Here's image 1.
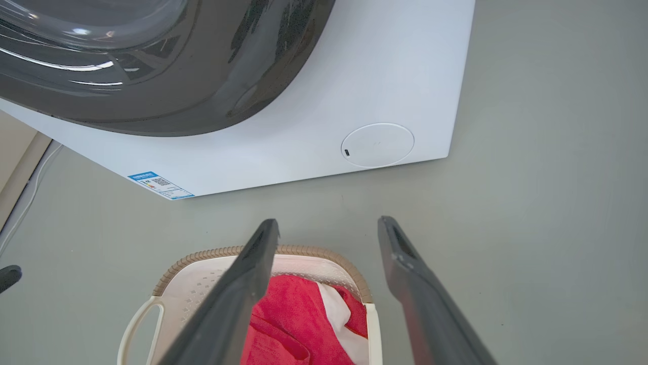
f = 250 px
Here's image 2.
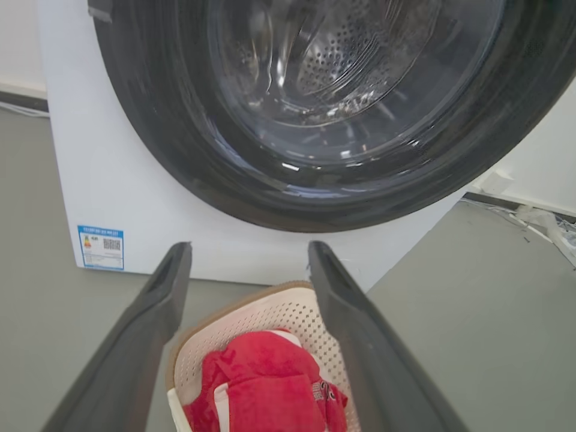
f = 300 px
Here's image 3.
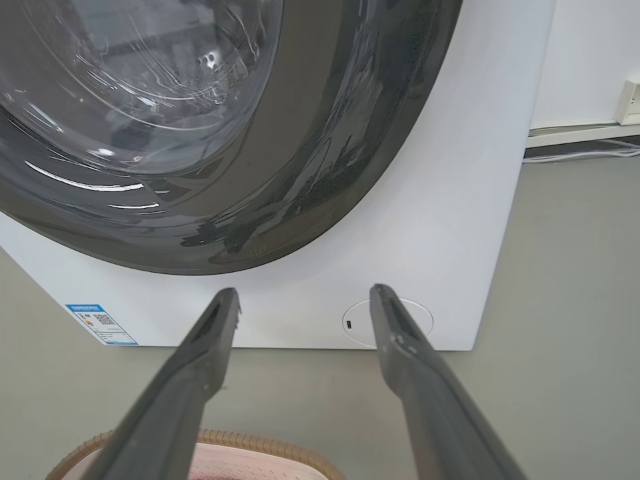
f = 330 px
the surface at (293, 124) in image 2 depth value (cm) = 38
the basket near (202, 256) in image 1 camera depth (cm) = 32
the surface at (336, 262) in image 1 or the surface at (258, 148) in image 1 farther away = surface at (258, 148) in image 1
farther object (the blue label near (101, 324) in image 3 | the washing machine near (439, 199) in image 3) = blue label
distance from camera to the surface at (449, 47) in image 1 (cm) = 22
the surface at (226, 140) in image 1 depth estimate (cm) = 35
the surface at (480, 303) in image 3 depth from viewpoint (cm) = 35
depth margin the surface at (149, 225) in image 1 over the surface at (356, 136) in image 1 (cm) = 25
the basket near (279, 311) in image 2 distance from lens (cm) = 49
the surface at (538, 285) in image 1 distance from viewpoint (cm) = 30
